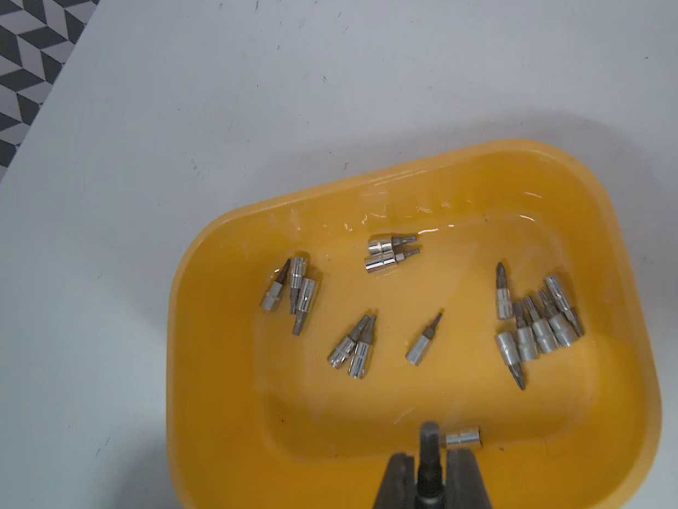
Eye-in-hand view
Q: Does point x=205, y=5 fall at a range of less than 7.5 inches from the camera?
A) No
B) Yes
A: A)
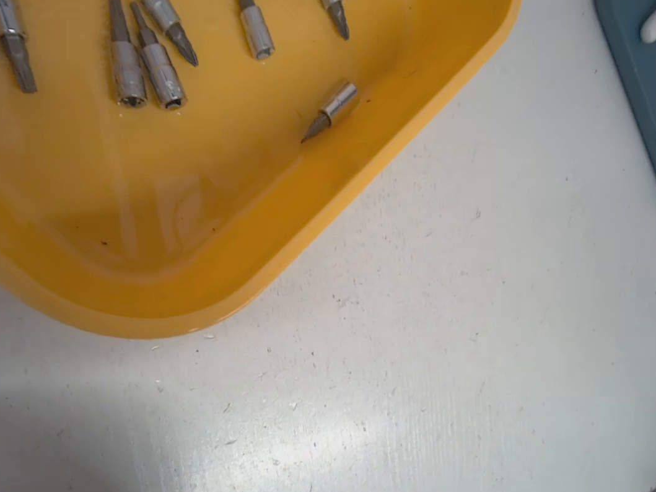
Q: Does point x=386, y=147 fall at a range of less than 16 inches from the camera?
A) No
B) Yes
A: B)
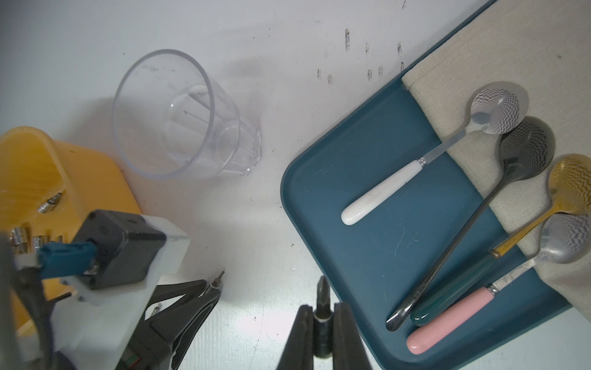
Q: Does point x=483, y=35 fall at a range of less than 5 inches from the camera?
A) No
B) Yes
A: A)
